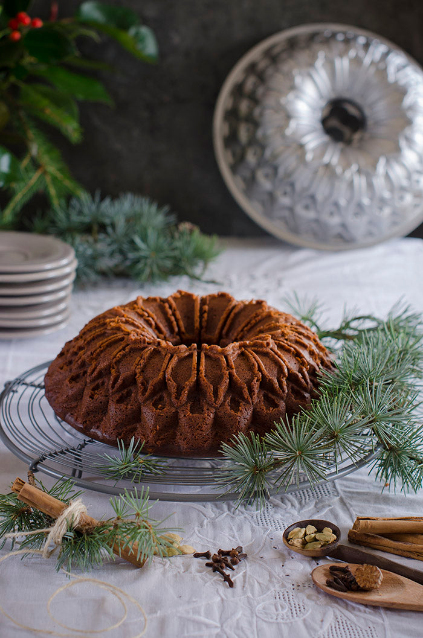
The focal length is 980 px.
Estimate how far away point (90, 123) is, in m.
1.521
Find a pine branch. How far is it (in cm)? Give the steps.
Position in the image: (128, 238)
Edge pixels: (31, 221), (214, 256)
Span in pixels = sqrt((214 - 31)^2 + (256 - 221)^2) = 186 px
Physical span ≈ 25.0 cm
Depth = focal length * physical span / span in pixels = 980 * 25.0 / 186 = 131.7 cm
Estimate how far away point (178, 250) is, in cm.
127.4
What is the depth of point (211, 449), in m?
0.753
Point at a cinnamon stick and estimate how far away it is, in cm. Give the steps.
Position in the image: (57, 510)
Edge pixels: (14, 483), (143, 562)
Span in pixels = sqrt((143 - 14)^2 + (562 - 483)^2) = 151 px
Physical span ≈ 10.6 cm
Depth = focal length * physical span / span in pixels = 980 * 10.6 / 151 = 68.8 cm
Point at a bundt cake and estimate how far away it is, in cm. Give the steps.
Position in the image: (185, 372)
Edge pixels: (45, 386), (329, 357)
Span in pixels = sqrt((329 - 45)^2 + (386 - 357)^2) = 285 px
Physical span ≈ 22.8 cm
Depth = focal length * physical span / span in pixels = 980 * 22.8 / 285 = 78.4 cm
